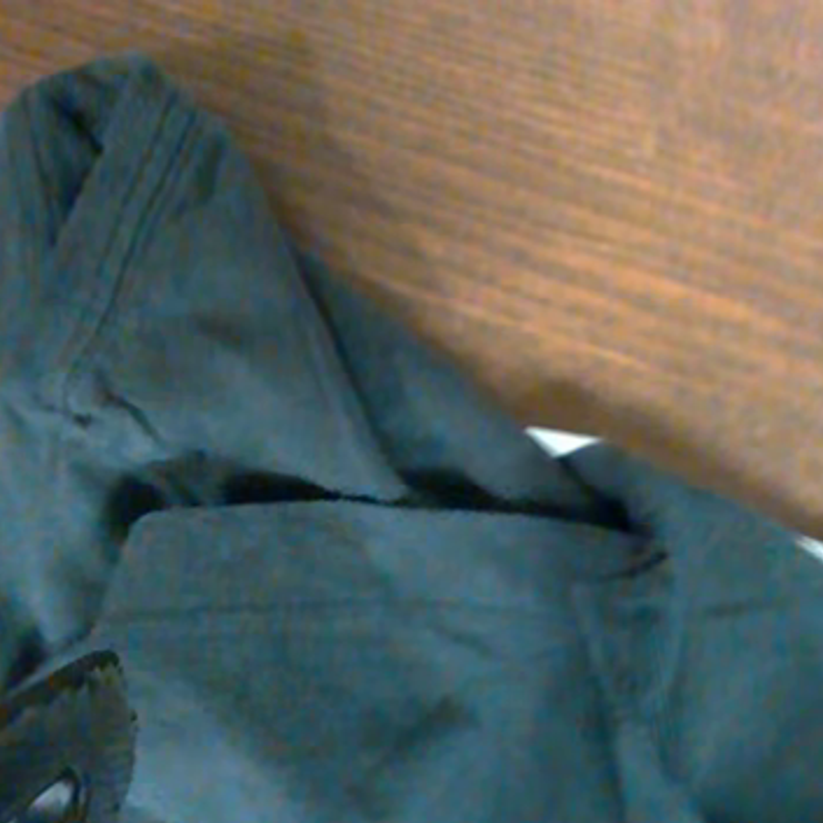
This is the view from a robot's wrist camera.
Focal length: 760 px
> Which way should I jog the tool to line it up with the white tag seen at (558,439), left or right?
Right.
> What is the remaining forward travel for the fingers to reach the white tag seen at (558,439)?
0.085 m.
